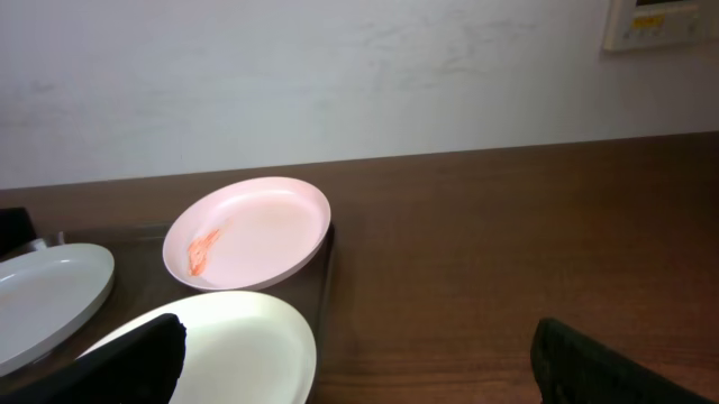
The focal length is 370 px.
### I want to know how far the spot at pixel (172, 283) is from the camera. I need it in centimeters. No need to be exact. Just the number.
40

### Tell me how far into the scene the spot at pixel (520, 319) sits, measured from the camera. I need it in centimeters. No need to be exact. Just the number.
30

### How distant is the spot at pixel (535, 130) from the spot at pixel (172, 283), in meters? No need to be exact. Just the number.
0.57

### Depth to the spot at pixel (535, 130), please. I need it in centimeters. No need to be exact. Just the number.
59

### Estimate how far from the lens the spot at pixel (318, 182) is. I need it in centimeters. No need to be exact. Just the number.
59

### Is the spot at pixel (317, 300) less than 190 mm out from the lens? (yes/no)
No

